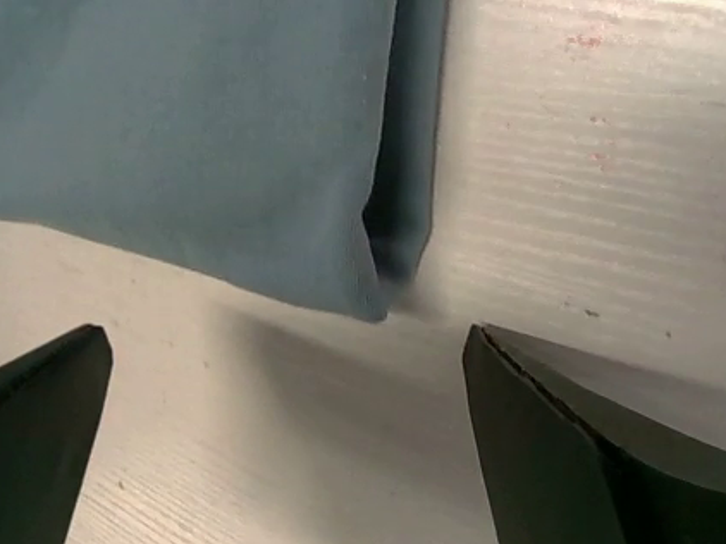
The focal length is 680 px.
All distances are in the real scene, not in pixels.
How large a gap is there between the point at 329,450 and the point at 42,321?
0.396 feet

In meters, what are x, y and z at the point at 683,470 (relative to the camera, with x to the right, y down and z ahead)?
(0.035, 0.022, 0.075)

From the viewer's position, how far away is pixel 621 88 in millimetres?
125

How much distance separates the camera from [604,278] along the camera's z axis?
0.444 feet

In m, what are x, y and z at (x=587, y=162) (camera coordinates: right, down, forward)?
(0.043, -0.021, 0.131)

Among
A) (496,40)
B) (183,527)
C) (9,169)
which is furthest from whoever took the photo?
(183,527)

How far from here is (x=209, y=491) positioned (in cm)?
21.0

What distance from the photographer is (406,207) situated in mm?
151

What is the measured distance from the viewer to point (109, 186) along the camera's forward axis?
0.175 metres

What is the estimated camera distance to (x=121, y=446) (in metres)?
0.227

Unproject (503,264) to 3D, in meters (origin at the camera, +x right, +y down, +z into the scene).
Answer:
(0.029, -0.002, 0.144)

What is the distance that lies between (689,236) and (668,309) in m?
0.014

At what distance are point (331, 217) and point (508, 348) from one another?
4.7 centimetres

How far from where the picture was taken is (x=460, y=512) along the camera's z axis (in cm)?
16.5

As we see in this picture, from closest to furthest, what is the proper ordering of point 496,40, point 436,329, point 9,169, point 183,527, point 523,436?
1. point 523,436
2. point 496,40
3. point 436,329
4. point 9,169
5. point 183,527

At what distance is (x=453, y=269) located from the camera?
0.493 ft

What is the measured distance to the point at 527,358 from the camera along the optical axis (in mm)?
124

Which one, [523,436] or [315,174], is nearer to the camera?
[523,436]

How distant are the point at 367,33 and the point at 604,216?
58 millimetres

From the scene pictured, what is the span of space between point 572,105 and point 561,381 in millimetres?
53

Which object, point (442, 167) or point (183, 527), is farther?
point (183, 527)

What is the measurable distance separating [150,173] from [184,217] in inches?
0.57

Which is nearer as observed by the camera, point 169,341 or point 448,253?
point 448,253
